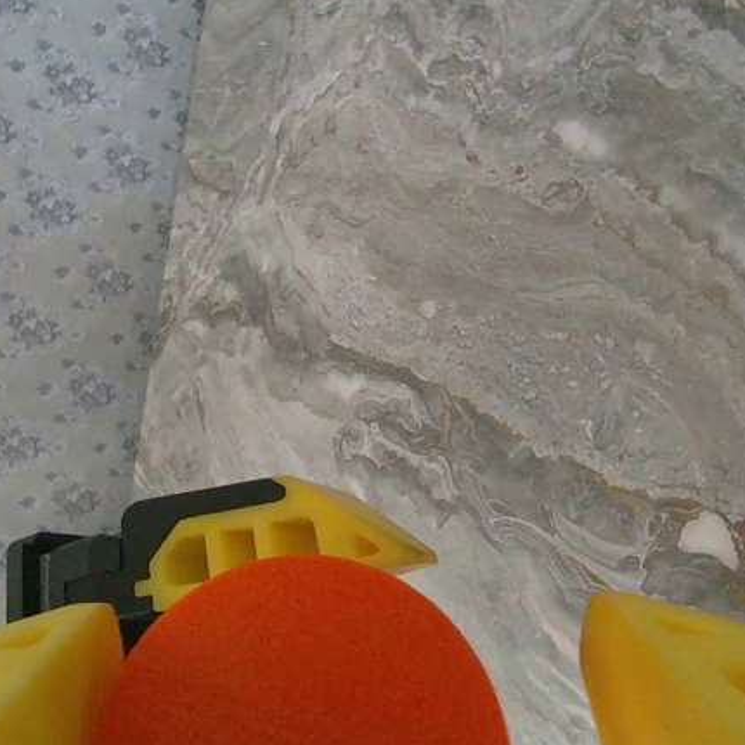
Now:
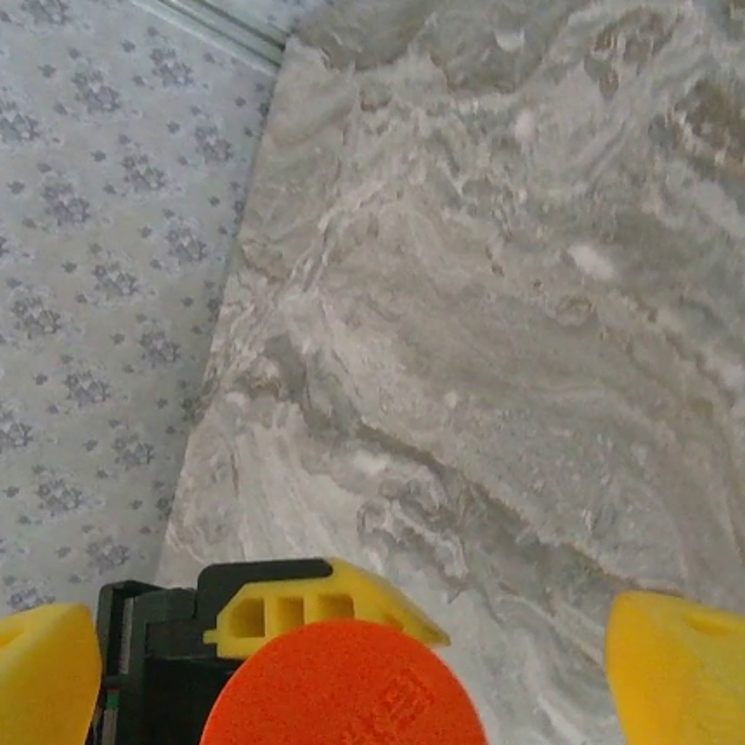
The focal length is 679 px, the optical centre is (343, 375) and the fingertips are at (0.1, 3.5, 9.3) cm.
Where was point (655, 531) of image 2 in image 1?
[666, 436]
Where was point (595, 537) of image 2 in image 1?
[597, 448]
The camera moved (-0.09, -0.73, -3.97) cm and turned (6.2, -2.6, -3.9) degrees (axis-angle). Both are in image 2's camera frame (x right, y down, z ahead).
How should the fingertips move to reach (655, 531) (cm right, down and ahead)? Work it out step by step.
Match in image 1: (666, 436)
Lens distortion: small
Corrected for the turn = (666, 436) rotated by (-6.2, 2.6, 3.9) degrees = (703, 537)
Shift in x = 703 - 655 = 48 px
Pixels from centre = 703 - 343 = 360 px
Depth = (focal length × move right - pixels from centre × move ahead) / shift = (679 × (-0.09) - 360 × (-3.97)) / 48 = (-61.11 - (-1429.2)) / 48 = 1368.09 / 48 = 28.5 cm
Right of the camera = (x - centre x) × depth / focal length = (655 - 343) × 28.5 / 679 = 13.1 cm
Down from the camera = (y - centre y) × depth / focal length = (531 - 375) × 28.5 / 679 = 6.5 cm
From the fingertips = (right, down, depth) - fingertips = (13.1, 6.5, 28.5) - (0.1, 3.5, 9.3) = (13.0, 3.0, 19.2) cm
Would the fingertips close on that exact spot? no
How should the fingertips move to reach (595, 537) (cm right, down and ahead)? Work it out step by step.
Match in image 1: (597, 448)
Lens distortion: small
Corrected for the turn = (597, 448) rotated by (-6.2, 2.6, 3.9) degrees = (630, 545)
Shift in x = 630 - 595 = 35 px
Pixels from centre = 630 - 343 = 287 px
Depth = (focal length × move right - pixels from centre × move ahead) / shift = (679 × (-0.09) - 287 × (-3.97)) / 35 = (-61.11 - (-1139.39)) / 35 = 1078.28 / 35 = 30.8 cm
Right of the camera = (x - centre x) × depth / focal length = (595 - 343) × 30.8 / 679 = 11.4 cm
Down from the camera = (y - centre y) × depth / focal length = (537 - 375) × 30.8 / 679 = 7.3 cm
From the fingertips = (right, down, depth) - fingertips = (11.4, 7.3, 30.8) - (0.1, 3.5, 9.3) = (11.3, 3.8, 21.5) cm
Would the fingertips close on that exact spot? no
